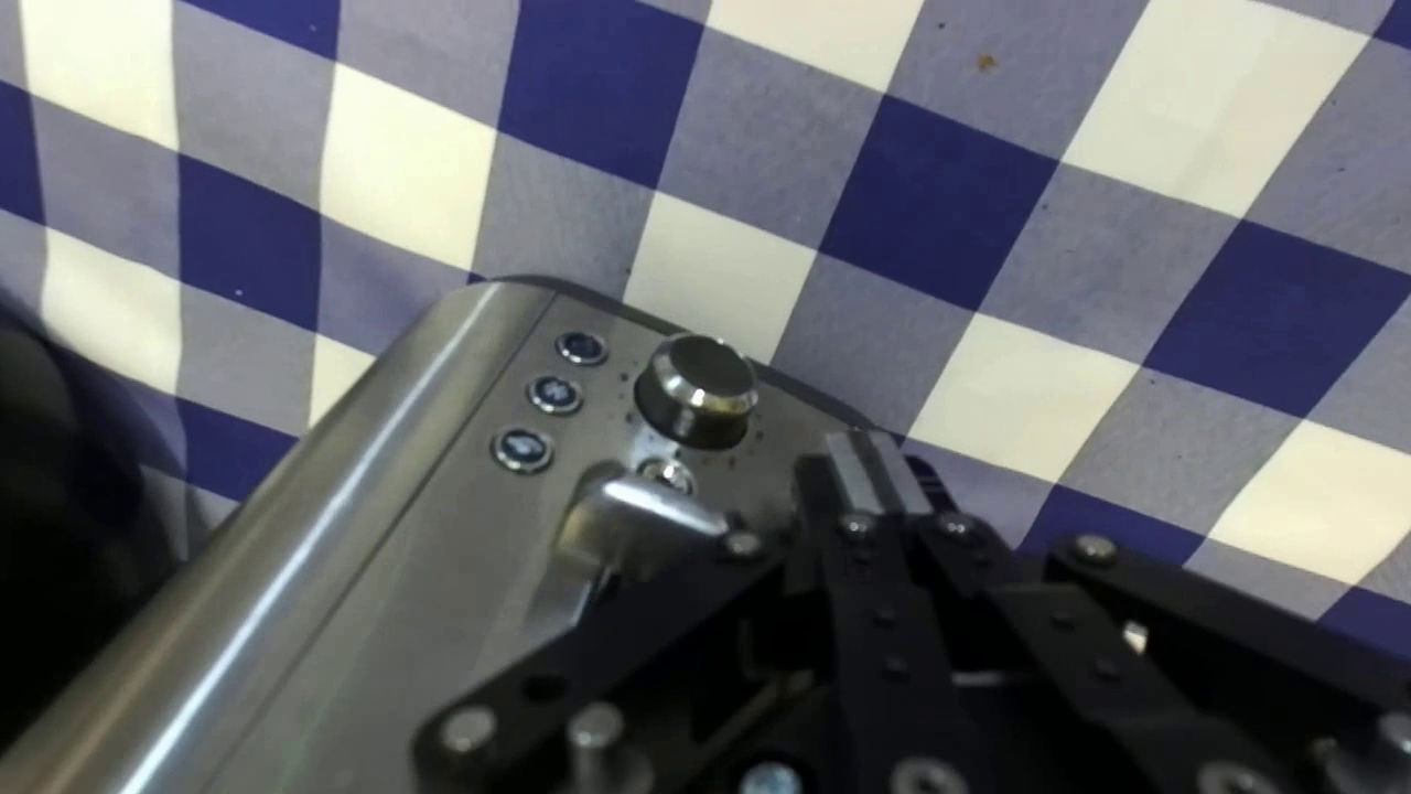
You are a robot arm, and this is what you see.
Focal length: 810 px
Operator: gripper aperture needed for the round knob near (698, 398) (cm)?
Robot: 2.3
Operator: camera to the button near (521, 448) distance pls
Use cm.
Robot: 15.4
